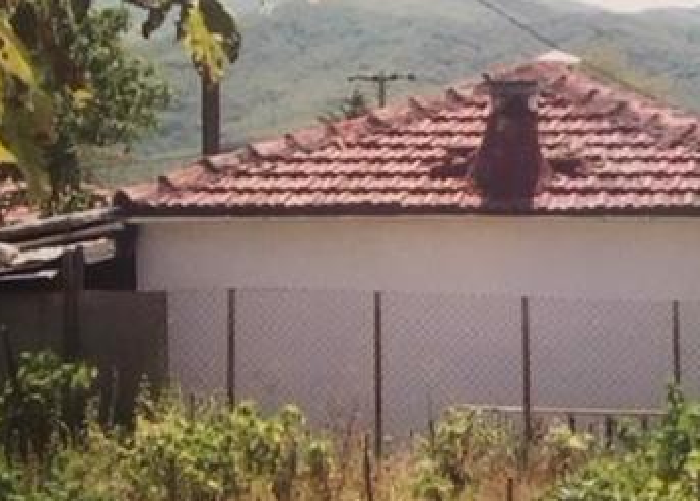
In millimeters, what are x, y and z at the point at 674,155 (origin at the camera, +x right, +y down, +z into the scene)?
(3241, -955, 16147)

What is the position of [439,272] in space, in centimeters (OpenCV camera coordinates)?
(86, 21, 1564)

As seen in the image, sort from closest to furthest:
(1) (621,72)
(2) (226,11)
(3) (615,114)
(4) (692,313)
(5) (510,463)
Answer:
1. (2) (226,11)
2. (5) (510,463)
3. (4) (692,313)
4. (3) (615,114)
5. (1) (621,72)

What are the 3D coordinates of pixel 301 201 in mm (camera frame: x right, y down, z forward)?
(-470, -471, 15864)

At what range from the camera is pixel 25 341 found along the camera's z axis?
15.2m

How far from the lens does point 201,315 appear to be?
15655 mm

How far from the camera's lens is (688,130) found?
16723mm

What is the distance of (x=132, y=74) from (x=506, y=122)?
15.9m

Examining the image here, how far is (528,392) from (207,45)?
1118 cm

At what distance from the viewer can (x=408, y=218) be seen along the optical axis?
51.5 ft

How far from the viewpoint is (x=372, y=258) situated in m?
15.8

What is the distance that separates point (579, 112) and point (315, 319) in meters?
4.16

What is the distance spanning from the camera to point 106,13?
94.7 feet

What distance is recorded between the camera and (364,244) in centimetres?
1584

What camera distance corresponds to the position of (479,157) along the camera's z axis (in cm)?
1608

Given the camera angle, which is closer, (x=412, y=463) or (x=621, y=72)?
(x=412, y=463)

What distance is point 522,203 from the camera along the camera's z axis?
1532cm

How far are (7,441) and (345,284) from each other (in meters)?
4.21

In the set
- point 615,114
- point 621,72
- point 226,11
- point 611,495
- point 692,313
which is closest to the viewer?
point 226,11

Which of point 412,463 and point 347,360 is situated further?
point 347,360

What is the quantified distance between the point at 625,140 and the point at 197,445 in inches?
287

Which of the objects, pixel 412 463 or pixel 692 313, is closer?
pixel 412 463

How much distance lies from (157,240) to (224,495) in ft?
19.4
